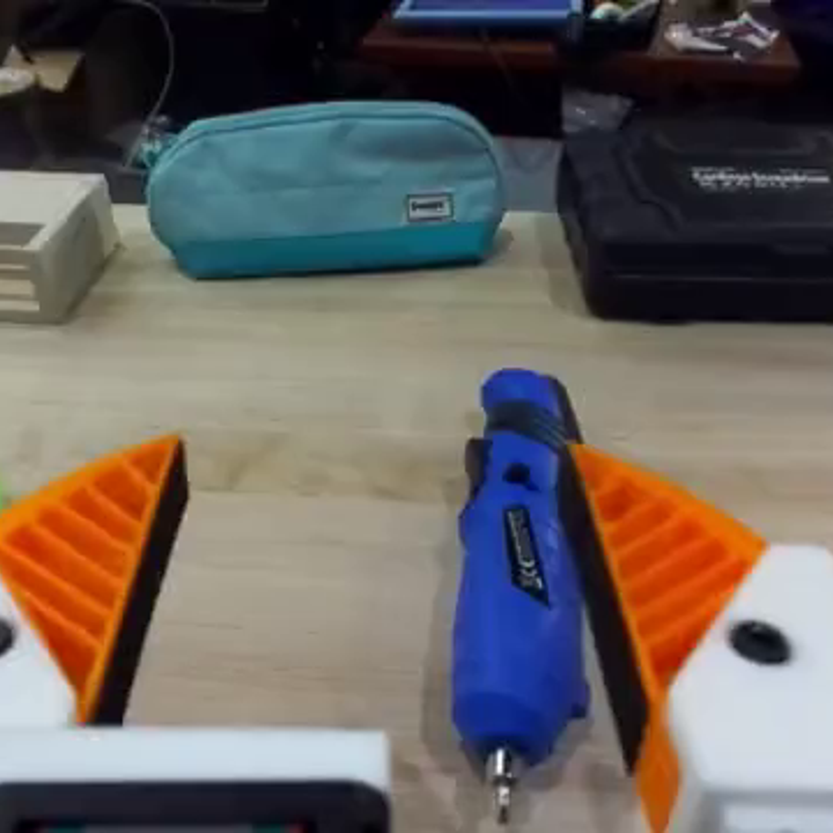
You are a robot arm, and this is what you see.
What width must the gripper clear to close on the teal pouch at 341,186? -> Roughly 10.5 centimetres
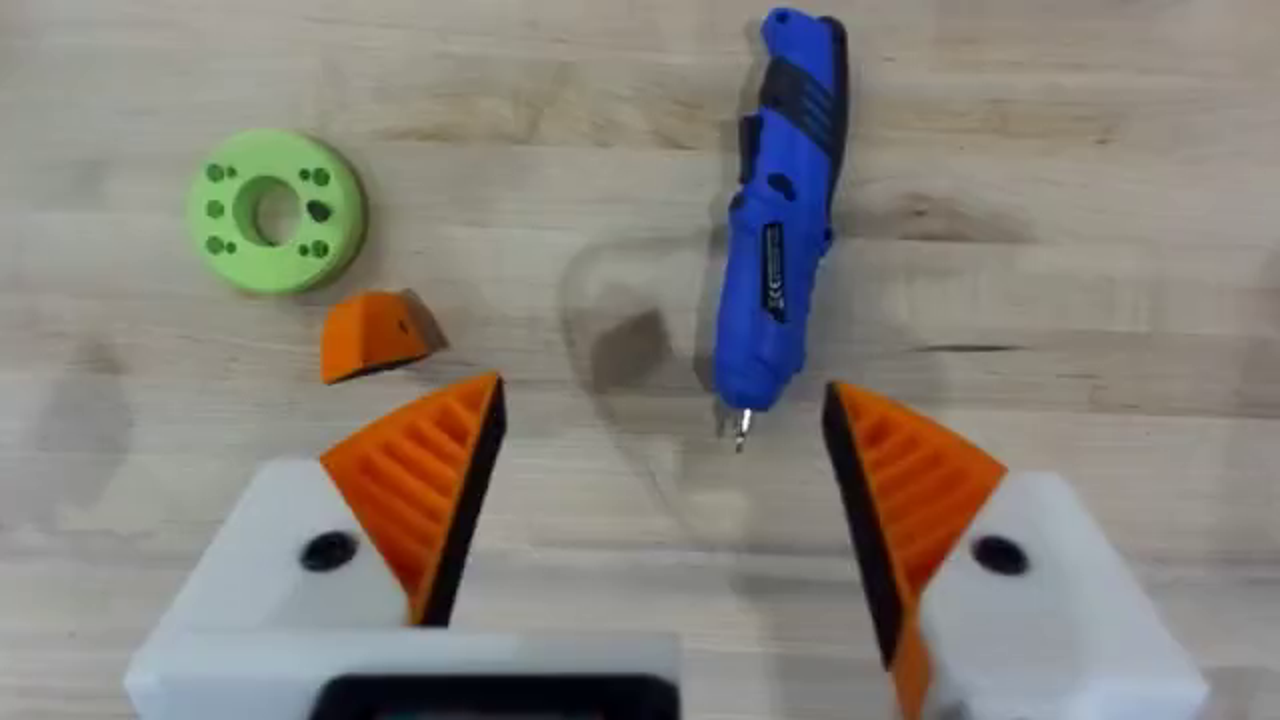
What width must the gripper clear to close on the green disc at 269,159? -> Roughly 9.3 centimetres
